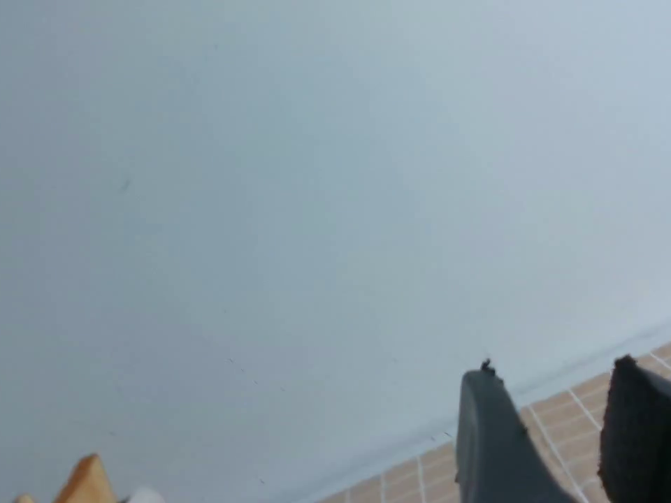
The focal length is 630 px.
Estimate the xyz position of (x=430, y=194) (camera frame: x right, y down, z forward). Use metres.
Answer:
(0.108, -0.065, 0.731)

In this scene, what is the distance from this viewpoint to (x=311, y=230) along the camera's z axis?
2.414ft

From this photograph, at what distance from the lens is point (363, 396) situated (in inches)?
31.53

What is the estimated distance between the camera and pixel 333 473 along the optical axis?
0.819 meters

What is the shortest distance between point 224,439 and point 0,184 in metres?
0.410

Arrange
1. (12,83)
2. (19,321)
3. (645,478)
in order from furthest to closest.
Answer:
1. (19,321)
2. (12,83)
3. (645,478)

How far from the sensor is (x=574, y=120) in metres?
0.717

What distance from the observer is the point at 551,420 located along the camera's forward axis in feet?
2.280

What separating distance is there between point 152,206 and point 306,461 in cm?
38.3

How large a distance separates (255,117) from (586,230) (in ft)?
1.311

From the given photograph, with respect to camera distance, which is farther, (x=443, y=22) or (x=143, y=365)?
(x=143, y=365)

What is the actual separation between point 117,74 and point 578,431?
606mm

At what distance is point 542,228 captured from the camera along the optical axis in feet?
2.451

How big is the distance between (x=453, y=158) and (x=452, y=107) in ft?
0.183

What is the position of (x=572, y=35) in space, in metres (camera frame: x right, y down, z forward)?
(0.250, -0.229, 0.694)

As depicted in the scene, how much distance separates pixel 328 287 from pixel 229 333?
135 mm

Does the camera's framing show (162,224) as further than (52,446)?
No

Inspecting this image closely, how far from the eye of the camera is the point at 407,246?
74.6cm

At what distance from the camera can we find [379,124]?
70.7 centimetres

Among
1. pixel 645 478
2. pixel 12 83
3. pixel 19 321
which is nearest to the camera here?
pixel 645 478

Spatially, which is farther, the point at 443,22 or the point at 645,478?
the point at 443,22

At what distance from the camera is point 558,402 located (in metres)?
0.725

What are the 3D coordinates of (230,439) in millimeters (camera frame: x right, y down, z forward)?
(-136, 243, 808)
